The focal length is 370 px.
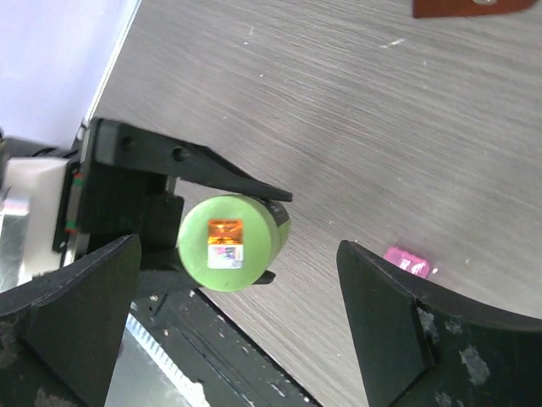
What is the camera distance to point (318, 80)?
1.436ft

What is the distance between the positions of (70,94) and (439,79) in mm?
612

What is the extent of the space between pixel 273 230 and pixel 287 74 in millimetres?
317

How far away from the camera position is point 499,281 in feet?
1.122

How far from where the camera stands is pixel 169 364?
50.4 cm

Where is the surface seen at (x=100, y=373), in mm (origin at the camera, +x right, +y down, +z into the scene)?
(-53, 52, 108)

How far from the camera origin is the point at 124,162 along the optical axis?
0.180 m

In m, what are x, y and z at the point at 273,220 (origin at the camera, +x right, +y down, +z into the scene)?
(0.001, 0.010, 0.203)

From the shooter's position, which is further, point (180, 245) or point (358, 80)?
point (358, 80)

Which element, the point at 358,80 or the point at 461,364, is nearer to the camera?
the point at 461,364

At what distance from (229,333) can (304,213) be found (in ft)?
0.601

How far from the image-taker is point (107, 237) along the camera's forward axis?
0.204 metres

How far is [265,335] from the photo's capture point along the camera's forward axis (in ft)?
1.455

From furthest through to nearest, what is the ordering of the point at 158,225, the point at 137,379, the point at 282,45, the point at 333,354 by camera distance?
the point at 137,379
the point at 282,45
the point at 333,354
the point at 158,225

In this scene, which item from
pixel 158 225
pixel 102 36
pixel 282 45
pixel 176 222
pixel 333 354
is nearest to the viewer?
pixel 158 225

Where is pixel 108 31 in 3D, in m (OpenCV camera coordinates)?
(-0.296, -0.313, 0.643)

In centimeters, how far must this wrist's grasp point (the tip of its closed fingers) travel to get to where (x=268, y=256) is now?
3.7

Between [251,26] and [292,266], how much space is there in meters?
0.319

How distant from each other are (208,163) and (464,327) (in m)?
0.170

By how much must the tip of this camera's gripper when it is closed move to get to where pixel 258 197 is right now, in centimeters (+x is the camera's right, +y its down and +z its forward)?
(0.7, -2.1, 8.3)

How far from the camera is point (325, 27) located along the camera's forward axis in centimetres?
43.9

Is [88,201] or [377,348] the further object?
[88,201]

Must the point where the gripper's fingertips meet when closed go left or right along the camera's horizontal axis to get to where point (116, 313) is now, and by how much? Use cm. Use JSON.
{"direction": "left", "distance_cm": 3.8}

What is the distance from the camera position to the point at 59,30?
583mm

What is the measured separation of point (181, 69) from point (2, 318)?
0.533 meters

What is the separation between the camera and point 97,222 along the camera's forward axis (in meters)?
0.190

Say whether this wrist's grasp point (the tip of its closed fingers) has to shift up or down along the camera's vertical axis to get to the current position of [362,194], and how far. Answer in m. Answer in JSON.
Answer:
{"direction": "up", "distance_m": 0.027}
